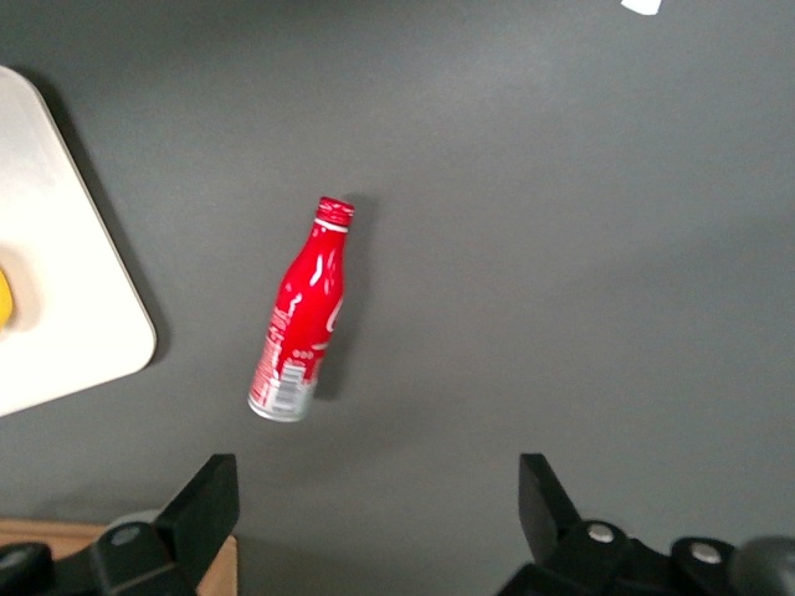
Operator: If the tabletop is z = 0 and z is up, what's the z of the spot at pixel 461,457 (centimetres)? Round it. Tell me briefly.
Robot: Measured up from the tabletop, the spot at pixel 461,457 is at 0 cm.
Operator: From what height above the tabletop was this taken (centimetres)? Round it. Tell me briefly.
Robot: The camera is 41 cm above the tabletop.
